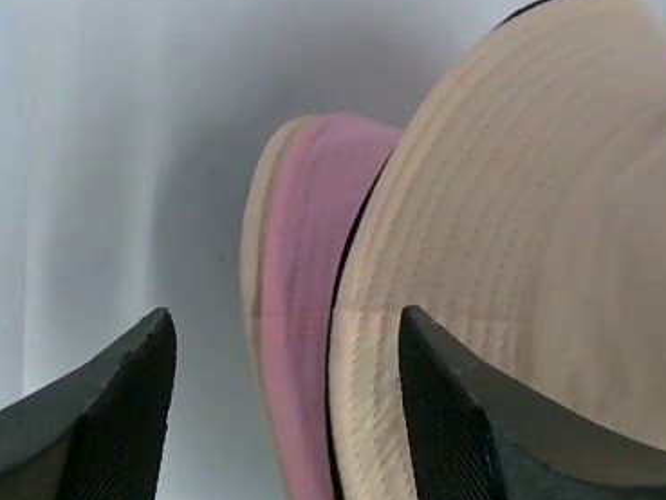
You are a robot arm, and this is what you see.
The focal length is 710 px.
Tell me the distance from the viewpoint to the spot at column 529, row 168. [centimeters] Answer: 22.2 cm
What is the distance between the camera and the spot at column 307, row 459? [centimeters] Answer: 22.8 cm
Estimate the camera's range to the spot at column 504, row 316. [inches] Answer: 8.5 in
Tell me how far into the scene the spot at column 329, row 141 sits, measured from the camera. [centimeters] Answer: 27.3 cm
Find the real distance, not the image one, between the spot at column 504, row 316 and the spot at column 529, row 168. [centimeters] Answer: 4.7 cm
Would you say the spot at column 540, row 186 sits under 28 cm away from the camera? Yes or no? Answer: yes
